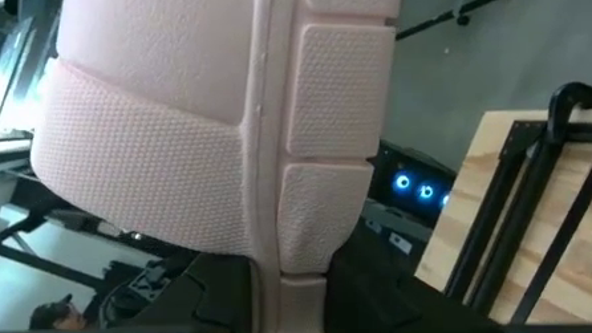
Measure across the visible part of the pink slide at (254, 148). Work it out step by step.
True size ≈ 6.2 cm
Endpoints: (45, 104), (371, 173)
Size in pixels = √((371 - 45)² + (173 - 104)²) = 333 px
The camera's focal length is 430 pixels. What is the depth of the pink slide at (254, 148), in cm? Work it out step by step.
Depth = focal length × true size / size in pixels = 430 × 6.2 / 333 = 8.0 cm
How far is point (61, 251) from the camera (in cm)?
480.2
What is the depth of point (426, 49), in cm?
305.6
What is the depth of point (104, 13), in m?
0.076
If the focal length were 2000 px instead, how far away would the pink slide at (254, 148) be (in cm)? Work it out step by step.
Depth = focal length × true size / size in pixels = 2000 × 6.2 / 333 = 37.2 cm
